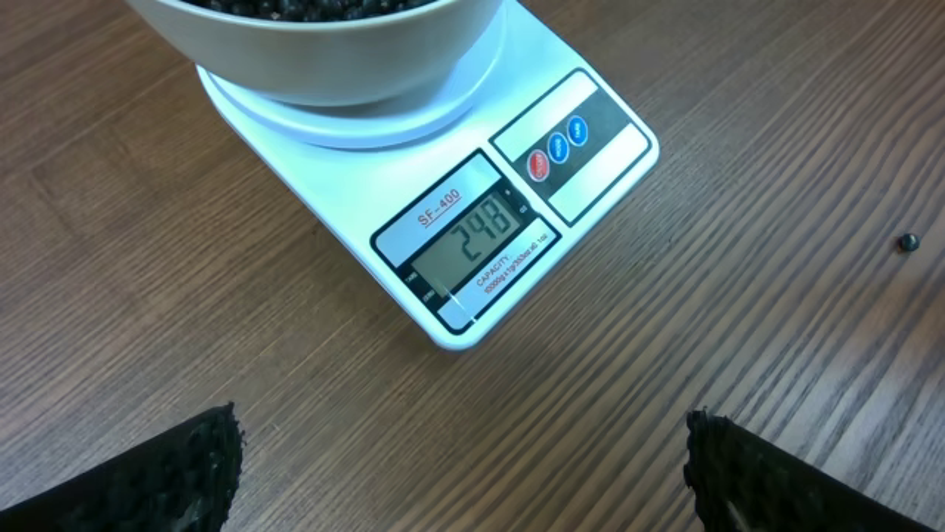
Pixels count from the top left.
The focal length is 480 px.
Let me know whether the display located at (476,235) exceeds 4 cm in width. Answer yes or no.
No.

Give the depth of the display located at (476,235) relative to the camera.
Approx. 21.0 cm.

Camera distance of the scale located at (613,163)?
Approx. 23.3 cm.

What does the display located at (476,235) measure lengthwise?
Approx. 5.1 cm.

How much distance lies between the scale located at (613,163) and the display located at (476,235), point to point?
Approx. 7.9 cm.

